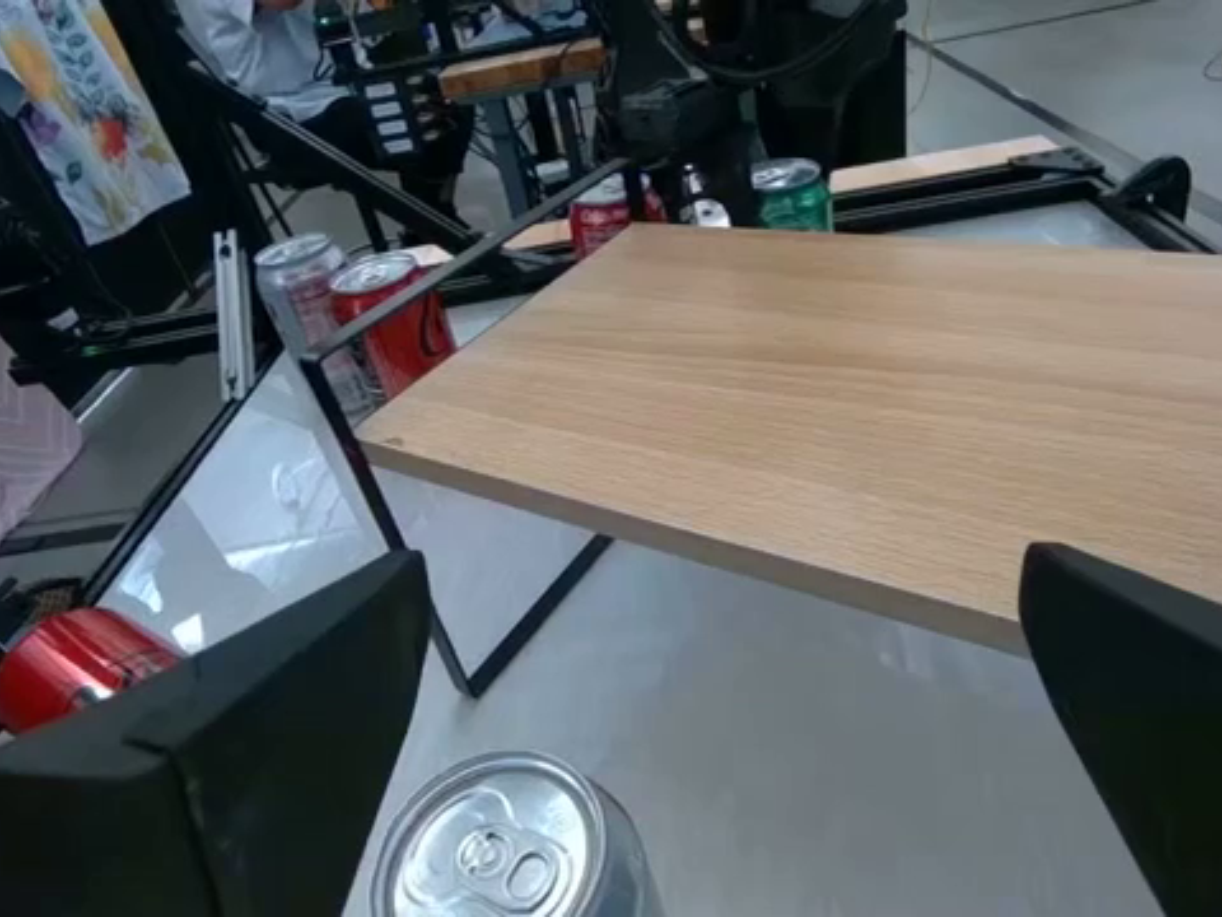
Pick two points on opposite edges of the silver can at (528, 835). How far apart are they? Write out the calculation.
Actual size ≈ 5.7 cm
Edge pixels: (388, 835), (635, 835)
Size in pixels = 635 − 388 = 247 px
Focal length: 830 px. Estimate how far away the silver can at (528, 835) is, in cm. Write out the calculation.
Depth = focal length × actual size / size in pixels = 830 × 5.7 / 247 = 19.2 cm
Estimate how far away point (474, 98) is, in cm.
207.6
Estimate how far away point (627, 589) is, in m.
0.42
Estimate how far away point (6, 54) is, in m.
2.43
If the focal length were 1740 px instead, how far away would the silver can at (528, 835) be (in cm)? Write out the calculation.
Depth = focal length × actual size / size in pixels = 1740 × 5.7 / 247 = 40.2 cm
